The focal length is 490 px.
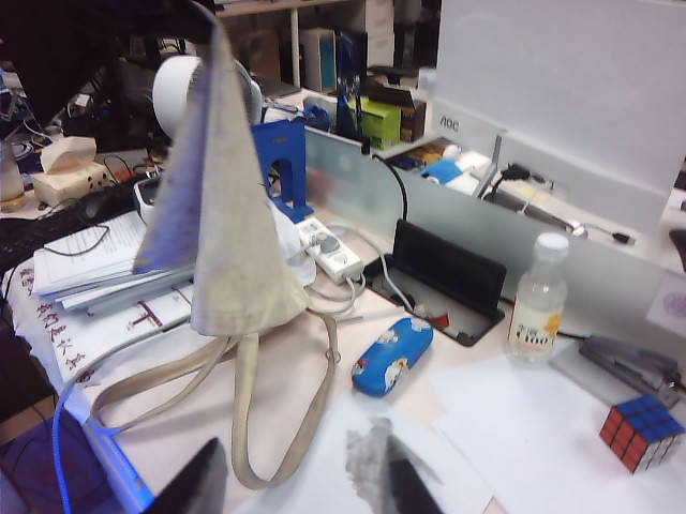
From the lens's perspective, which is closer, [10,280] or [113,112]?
[10,280]

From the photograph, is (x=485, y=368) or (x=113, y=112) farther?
(x=113, y=112)

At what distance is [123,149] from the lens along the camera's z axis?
4.205ft

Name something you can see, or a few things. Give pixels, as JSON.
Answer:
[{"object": "canvas bag", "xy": [219, 205]}]

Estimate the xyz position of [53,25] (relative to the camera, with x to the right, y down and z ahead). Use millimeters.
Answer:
(-624, -486, 1027)

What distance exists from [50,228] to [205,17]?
737mm

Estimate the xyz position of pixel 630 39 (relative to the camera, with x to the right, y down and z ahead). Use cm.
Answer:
(39.9, -30.7, 69.2)

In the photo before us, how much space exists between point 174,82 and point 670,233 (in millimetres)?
1044

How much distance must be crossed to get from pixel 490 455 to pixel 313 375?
0.259 metres

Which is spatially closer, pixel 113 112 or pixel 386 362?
pixel 386 362

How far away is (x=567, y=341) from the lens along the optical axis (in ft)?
2.495

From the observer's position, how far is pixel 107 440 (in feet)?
2.073

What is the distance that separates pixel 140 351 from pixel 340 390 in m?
0.309

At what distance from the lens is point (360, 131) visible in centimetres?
114.9

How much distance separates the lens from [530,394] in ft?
2.227

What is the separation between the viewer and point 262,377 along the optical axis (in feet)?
2.308

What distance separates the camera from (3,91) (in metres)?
1.618

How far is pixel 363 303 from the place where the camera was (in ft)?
2.764
